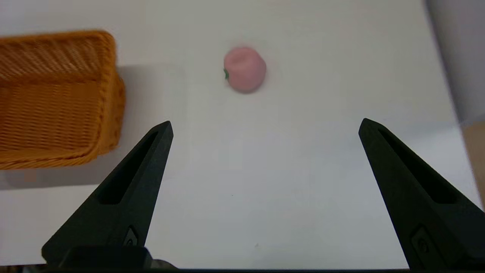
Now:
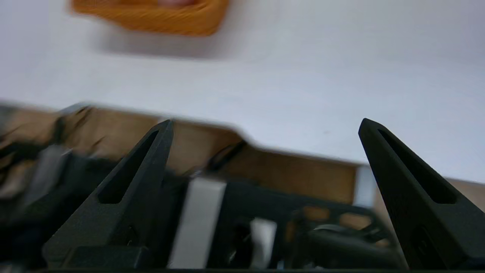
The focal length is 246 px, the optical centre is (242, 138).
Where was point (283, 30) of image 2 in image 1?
[201, 124]
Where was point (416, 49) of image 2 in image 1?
[334, 133]
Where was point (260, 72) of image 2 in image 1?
[186, 181]
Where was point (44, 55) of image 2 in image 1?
out of view
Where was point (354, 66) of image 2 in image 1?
[281, 161]
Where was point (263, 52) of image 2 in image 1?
[184, 155]
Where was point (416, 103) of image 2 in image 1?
[343, 195]
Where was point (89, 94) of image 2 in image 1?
out of view
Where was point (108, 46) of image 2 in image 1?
out of view
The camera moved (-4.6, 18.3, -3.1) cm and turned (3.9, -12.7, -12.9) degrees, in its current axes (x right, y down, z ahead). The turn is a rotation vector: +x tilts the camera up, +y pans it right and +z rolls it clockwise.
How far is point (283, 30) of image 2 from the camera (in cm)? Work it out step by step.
In image 1: (201, 124)
Lens distortion: small
Without the rotation = (201, 124) rotated by (-3.9, 12.7, 12.9) degrees = (258, 138)
Disparity in y = 138 - 30 = 108 px
Pixels from centre = 138 - 138 = 0 px
Depth = (focal length · move down - pixels from centre · move ahead) / disparity = (246 · 18.3 - 0 · (-3.1)) / 108 = (4501.8 - 0) / 108 = 4501.8 / 108 = 41.7 cm
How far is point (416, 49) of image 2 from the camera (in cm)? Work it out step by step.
In image 1: (334, 133)
Lens distortion: small
Without the rotation = (334, 133) rotated by (-3.9, 12.7, 12.9) degrees = (400, 180)
Disparity in y = 180 - 49 = 131 px
Pixels from centre = 180 - 138 = 42 px
Depth = (focal length · move down - pixels from centre · move ahead) / disparity = (246 · 18.3 - 42 · (-3.1)) / 131 = (4501.8 - (-130.2)) / 131 = 4632 / 131 = 35.4 cm
